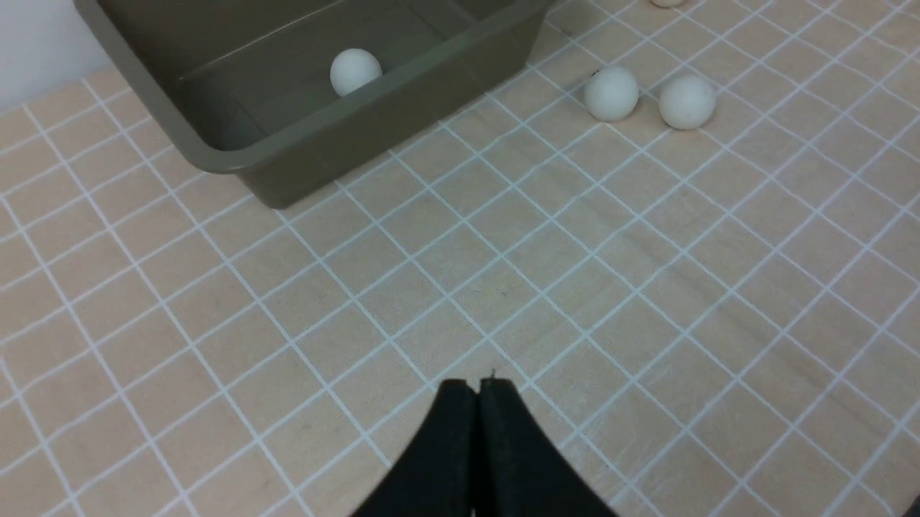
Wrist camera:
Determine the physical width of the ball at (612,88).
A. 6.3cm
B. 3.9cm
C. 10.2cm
B
